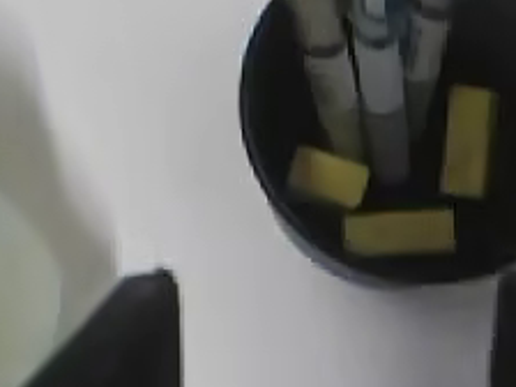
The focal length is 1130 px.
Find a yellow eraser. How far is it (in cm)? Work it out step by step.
Pixel: (381, 231)
Opposite edges: (343, 236), (451, 229)
Size in the image = √((451 − 343)² + (236 − 229)²) = 108 px
Actual size ≈ 3.0 cm
Depth = focal length × actual size / size in the image = 1130 × 3.0 / 108 = 31.4 cm
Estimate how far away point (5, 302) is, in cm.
31.2
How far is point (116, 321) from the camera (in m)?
0.103
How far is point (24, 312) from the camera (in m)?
0.315
